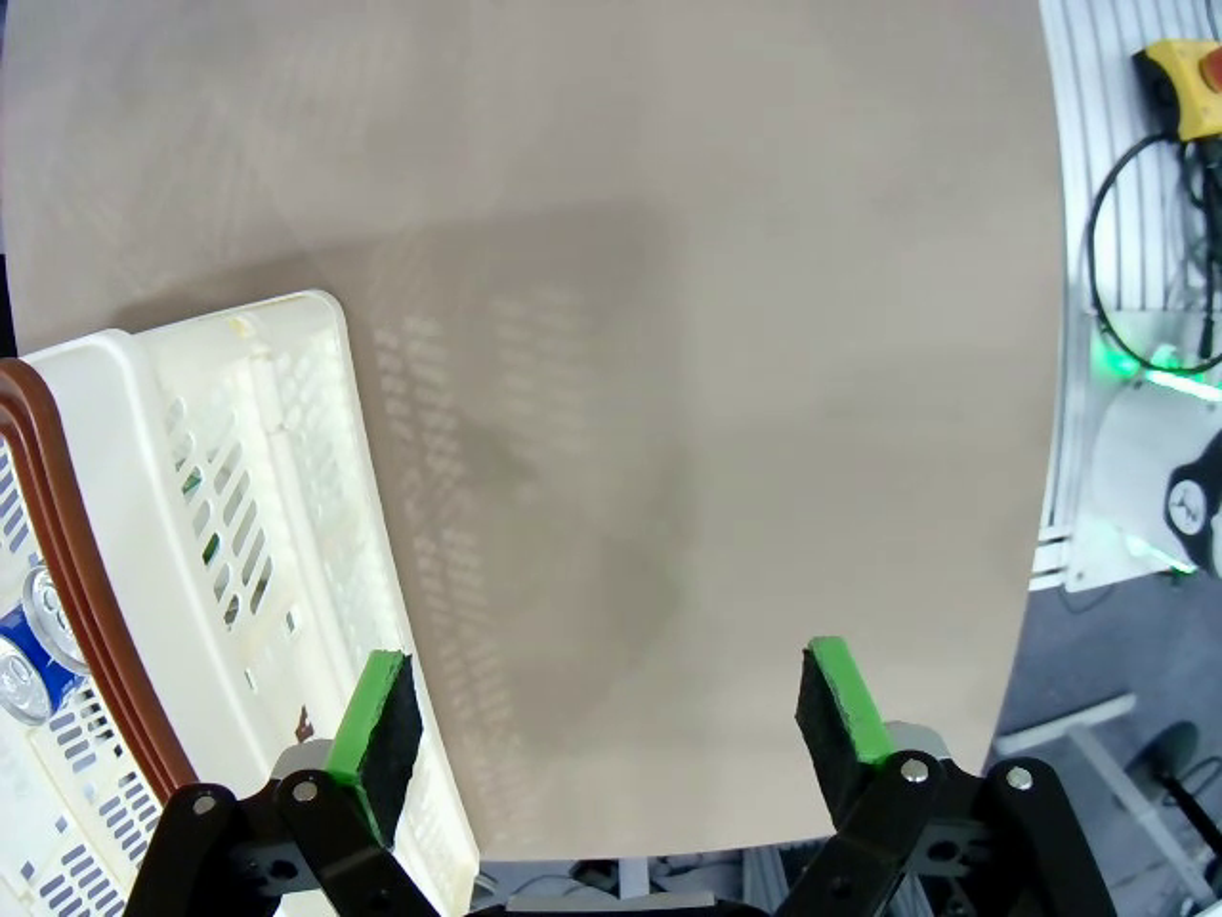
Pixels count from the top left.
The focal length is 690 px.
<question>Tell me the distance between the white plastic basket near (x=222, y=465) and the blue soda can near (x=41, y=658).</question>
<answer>roughly 0.155 m</answer>
